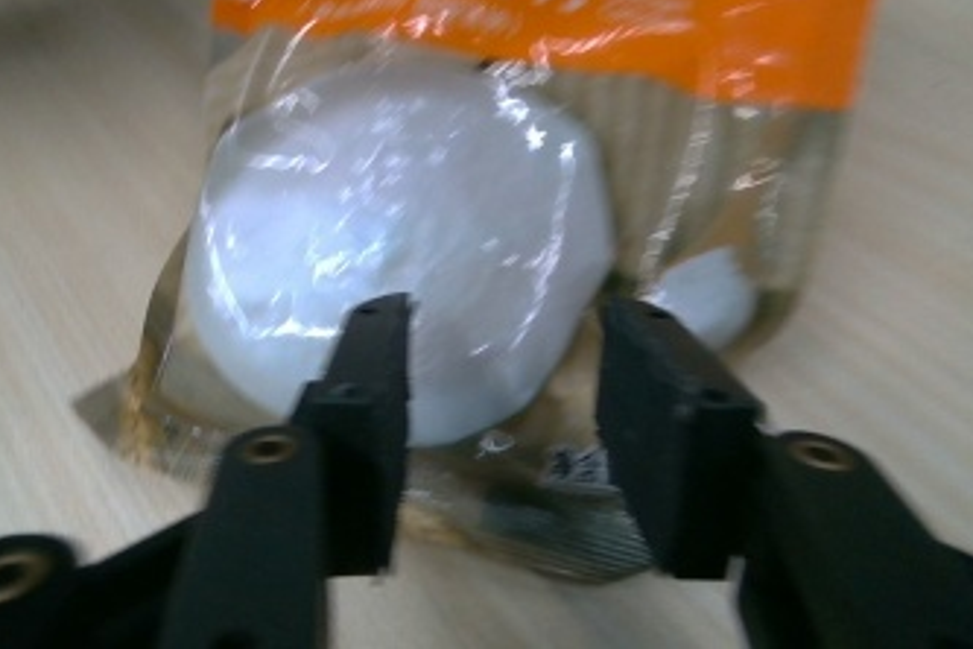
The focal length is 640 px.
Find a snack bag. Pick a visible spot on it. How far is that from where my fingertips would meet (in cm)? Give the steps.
Where the fingertips would meet: at (493, 335), depth ≈ 11.2 cm
Snack bag: at (527, 127), depth ≈ 14.3 cm
Ahead = object depth - fingertip depth = 14.3 - 11.2 = 3.1 cm
Right of the fingertips ≈ 1.0 cm
Down from the fingertips ≈ -4.5 cm
Total distance = √(ahead² + right² + down²) = √(3.1² + 1.0² + (-4.5)²) = 5.6 cm
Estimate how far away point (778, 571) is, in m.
0.062
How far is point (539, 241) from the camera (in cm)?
13.4
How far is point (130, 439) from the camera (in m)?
0.142
